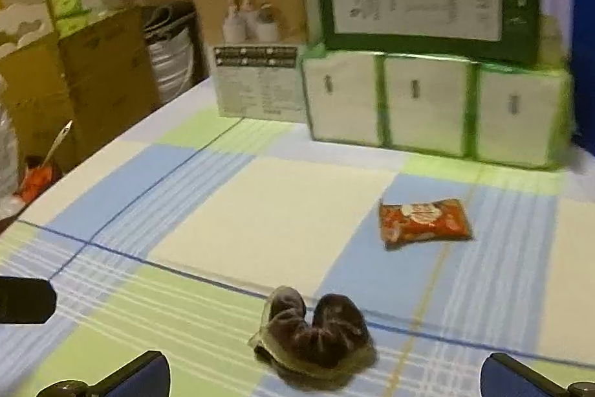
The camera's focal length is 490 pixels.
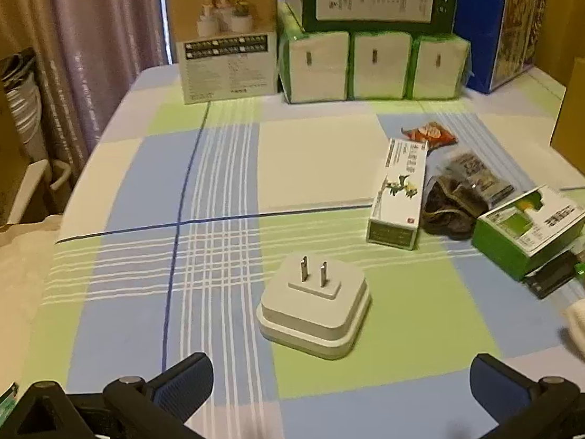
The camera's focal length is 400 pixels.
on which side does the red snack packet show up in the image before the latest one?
right
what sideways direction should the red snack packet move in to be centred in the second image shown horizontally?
left
